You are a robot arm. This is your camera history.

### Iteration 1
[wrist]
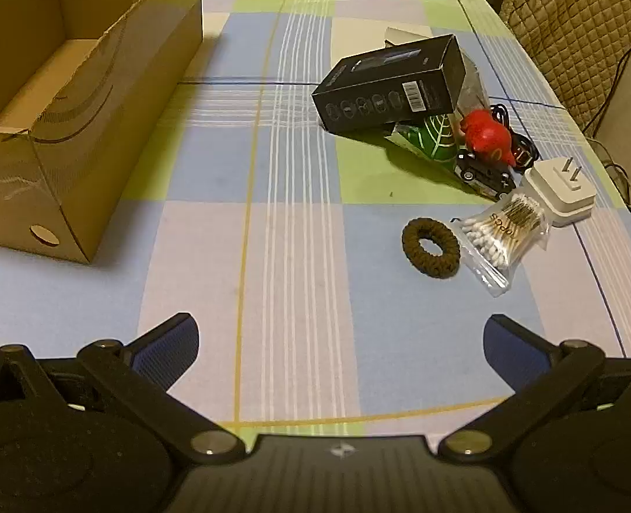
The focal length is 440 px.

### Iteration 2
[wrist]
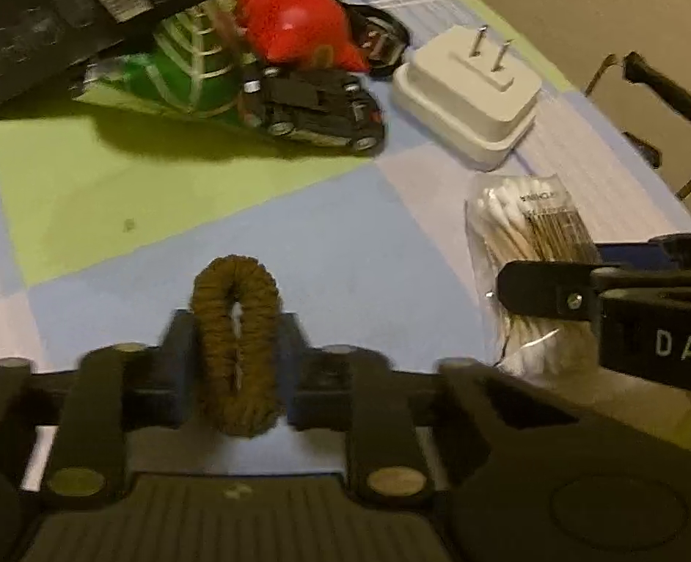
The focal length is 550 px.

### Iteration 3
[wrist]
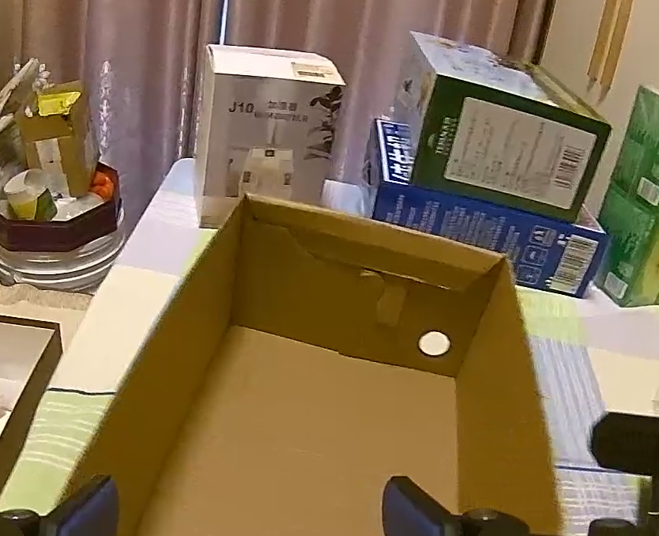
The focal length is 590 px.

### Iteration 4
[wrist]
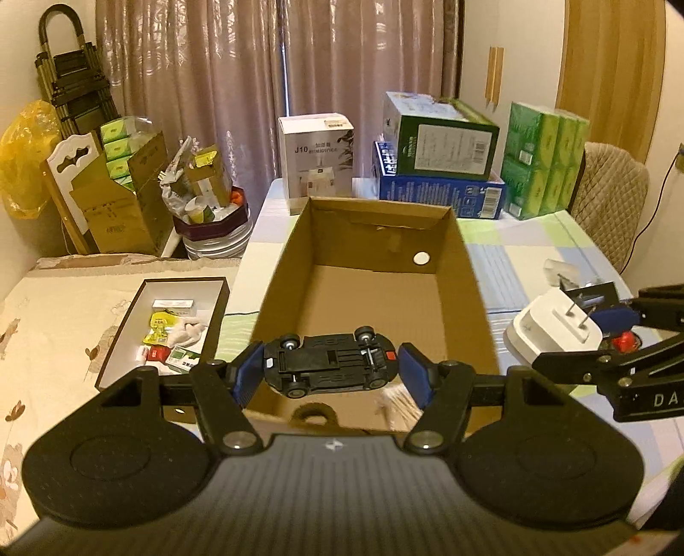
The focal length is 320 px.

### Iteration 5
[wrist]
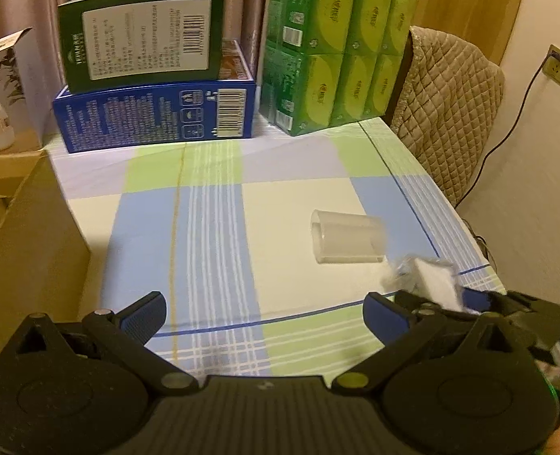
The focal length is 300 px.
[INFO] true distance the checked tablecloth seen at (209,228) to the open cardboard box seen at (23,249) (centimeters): 18.9
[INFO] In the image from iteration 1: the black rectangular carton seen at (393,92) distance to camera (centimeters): 34.1
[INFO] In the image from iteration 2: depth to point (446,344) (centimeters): 19.5
